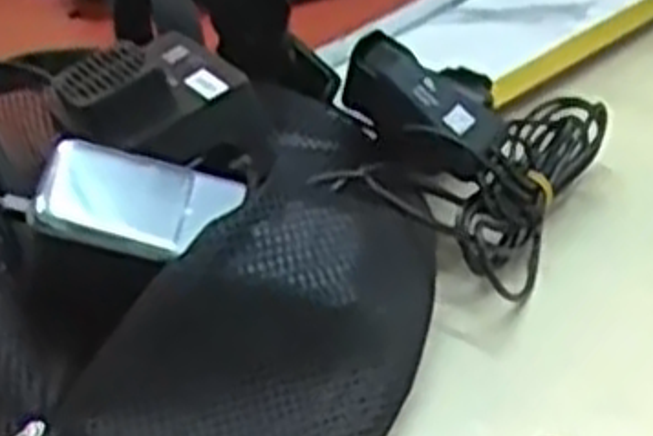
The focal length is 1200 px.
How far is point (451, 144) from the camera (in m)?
0.51
